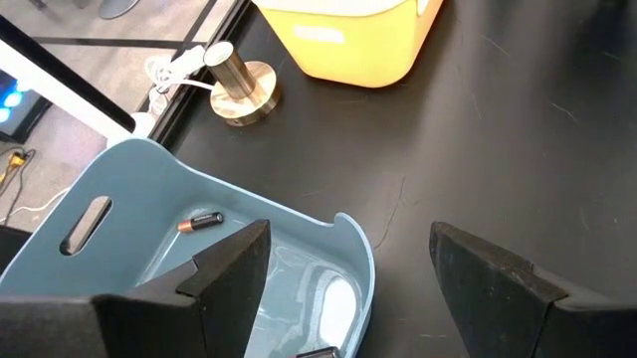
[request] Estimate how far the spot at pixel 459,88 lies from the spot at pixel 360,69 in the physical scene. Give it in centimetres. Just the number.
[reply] 12.1
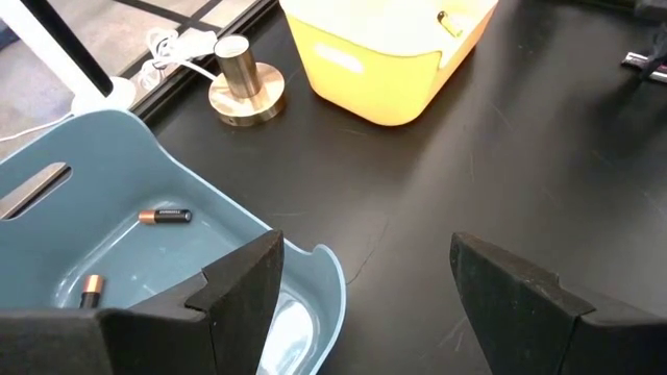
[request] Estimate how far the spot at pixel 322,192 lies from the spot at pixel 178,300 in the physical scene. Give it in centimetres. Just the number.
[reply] 32.7
